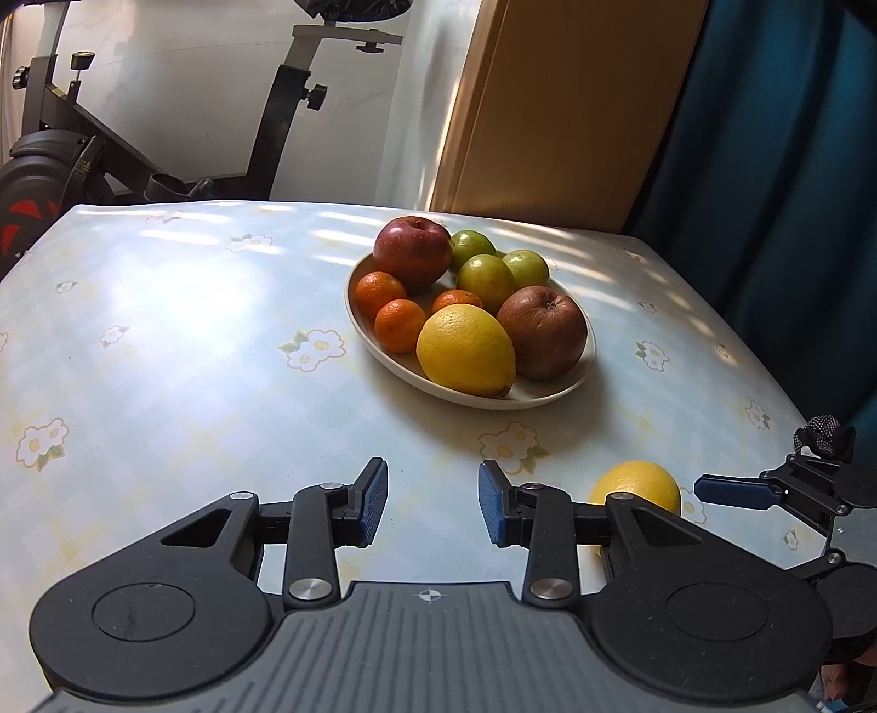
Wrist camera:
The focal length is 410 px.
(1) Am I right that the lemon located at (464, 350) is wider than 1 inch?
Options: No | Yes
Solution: Yes
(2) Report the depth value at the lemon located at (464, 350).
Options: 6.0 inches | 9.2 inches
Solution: 9.2 inches
